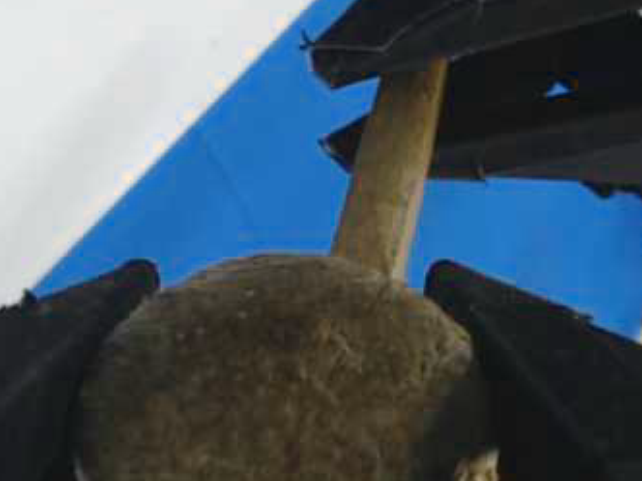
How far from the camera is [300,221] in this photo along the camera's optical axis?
48.1 cm

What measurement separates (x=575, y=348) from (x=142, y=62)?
1.021 ft

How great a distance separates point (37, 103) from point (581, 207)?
40.7 centimetres

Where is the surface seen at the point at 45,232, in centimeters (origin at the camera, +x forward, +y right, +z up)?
(36.9, -8.3, 0.2)

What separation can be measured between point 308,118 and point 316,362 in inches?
15.36

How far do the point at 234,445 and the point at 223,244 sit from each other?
0.34m

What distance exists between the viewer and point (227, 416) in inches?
4.10

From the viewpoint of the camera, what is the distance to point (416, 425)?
0.343ft

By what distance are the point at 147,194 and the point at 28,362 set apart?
29.7 centimetres

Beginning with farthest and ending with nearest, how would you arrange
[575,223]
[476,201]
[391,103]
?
[575,223], [476,201], [391,103]

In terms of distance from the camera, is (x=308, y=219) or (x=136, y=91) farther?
(x=308, y=219)

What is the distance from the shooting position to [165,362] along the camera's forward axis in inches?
4.29

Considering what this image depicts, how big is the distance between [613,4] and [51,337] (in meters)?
0.12

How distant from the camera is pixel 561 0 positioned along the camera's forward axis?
7.78 inches

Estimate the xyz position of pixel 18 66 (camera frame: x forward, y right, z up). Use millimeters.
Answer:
(368, -91, 52)

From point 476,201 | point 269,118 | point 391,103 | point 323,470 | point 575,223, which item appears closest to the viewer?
point 323,470

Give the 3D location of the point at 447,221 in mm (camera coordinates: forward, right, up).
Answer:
(577, 59, 9)

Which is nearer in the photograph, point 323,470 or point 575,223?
point 323,470

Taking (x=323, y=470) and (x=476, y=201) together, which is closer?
(x=323, y=470)

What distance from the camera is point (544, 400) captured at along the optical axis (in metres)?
0.11

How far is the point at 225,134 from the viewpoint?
1.471ft

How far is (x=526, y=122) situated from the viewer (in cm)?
23.1

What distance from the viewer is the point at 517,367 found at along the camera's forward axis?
0.12 meters
